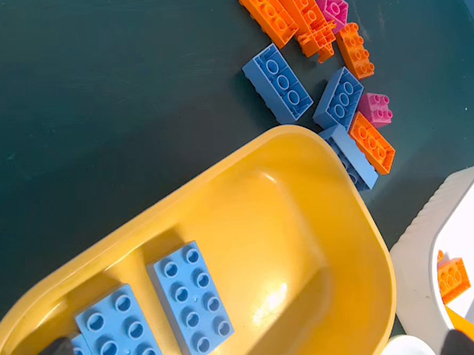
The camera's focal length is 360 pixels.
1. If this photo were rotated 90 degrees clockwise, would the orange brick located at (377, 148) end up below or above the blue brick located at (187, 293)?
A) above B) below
B
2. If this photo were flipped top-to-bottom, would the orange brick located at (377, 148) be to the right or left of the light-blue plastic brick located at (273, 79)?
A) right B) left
A
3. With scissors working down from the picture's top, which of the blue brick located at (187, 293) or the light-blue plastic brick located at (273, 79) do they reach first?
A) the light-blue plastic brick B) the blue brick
A
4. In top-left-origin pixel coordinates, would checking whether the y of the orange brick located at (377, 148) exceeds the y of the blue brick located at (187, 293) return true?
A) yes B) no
B
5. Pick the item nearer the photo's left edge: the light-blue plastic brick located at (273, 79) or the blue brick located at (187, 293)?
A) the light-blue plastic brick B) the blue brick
B
